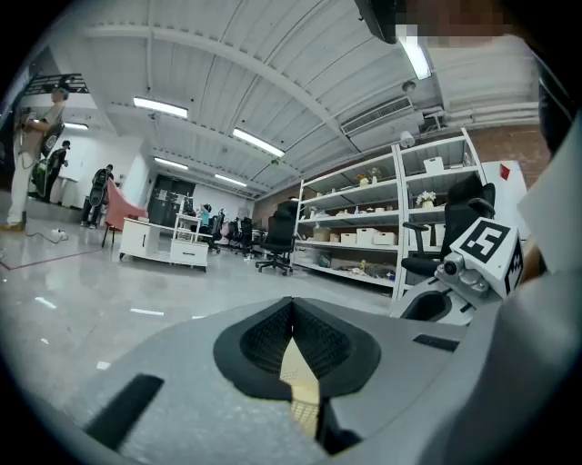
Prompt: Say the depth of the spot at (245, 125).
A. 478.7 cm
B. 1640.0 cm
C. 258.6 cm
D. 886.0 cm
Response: C. 258.6 cm

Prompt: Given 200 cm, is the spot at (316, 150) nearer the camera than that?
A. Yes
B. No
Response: B. No

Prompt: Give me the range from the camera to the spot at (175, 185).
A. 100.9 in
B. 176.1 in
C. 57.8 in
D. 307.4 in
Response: B. 176.1 in

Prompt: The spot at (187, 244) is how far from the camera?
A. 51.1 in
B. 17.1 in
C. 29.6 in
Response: A. 51.1 in

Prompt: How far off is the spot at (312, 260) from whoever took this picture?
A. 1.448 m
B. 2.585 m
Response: B. 2.585 m

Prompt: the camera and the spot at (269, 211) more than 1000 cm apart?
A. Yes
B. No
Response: B. No

